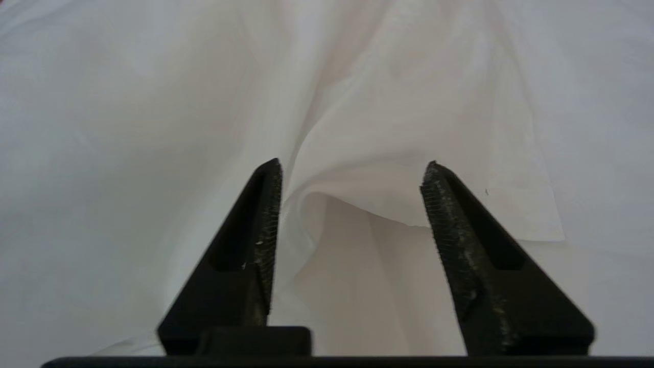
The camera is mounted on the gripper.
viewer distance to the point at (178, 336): 6.4 centimetres
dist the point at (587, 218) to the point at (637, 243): 3.2 centimetres
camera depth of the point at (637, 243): 19.6 centimetres
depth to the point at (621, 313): 18.5 centimetres
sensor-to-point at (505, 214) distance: 19.5 centimetres
